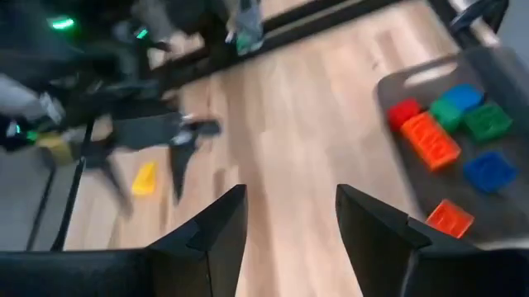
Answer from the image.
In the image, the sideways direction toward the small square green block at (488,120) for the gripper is right.
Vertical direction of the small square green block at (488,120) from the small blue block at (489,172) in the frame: up
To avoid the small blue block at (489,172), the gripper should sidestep left.
